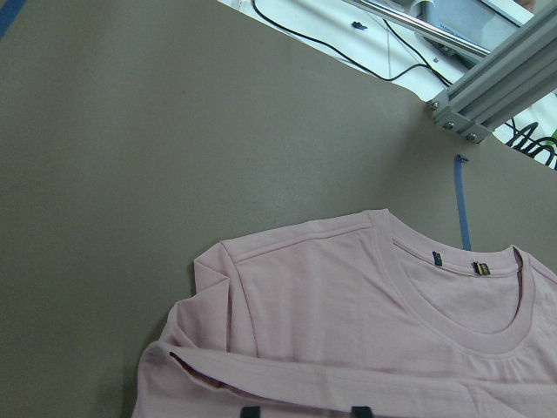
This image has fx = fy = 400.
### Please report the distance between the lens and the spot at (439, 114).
roughly 41.8 cm

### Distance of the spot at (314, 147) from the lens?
roughly 33.8 cm

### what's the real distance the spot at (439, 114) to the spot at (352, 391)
roughly 29.3 cm

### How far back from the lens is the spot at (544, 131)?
roughly 76.3 cm

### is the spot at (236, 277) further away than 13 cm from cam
yep

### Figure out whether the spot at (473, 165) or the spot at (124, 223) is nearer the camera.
the spot at (124, 223)

